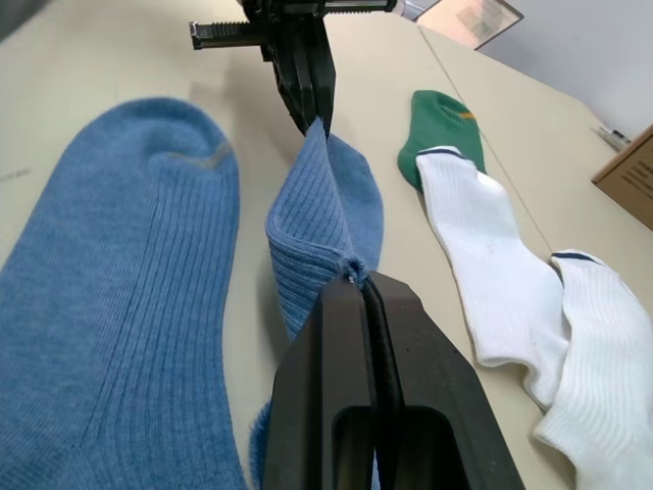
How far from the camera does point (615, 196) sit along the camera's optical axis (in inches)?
18.22

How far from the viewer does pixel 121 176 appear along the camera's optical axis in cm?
17.2

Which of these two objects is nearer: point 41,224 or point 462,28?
point 41,224

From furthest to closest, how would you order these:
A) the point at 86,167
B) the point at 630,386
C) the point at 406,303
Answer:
the point at 630,386, the point at 86,167, the point at 406,303

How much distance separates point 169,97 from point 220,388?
159 mm

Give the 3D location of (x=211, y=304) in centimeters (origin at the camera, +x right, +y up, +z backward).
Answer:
(-4.3, -2.2, -15.0)

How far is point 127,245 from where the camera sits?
0.151 meters

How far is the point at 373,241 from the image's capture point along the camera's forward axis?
8.63 inches

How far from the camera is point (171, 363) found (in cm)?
13.0

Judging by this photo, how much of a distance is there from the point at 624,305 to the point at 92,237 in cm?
29.1

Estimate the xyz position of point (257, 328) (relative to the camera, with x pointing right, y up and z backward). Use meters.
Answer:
(-0.027, -0.032, -0.158)

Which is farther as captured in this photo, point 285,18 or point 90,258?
point 285,18

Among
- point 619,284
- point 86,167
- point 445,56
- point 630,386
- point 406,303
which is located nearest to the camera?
point 406,303

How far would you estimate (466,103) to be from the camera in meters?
0.455

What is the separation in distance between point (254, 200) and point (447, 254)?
12.3cm

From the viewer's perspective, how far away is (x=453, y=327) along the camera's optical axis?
210 mm

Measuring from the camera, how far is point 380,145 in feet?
0.990

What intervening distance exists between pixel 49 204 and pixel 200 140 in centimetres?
7.9

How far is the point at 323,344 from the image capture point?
0.066 meters

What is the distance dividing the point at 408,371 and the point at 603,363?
0.200 m

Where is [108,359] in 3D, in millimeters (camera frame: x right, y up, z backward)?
(-67, -35, -122)

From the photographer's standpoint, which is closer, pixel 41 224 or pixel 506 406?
pixel 41 224

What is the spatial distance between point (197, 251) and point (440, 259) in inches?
5.75
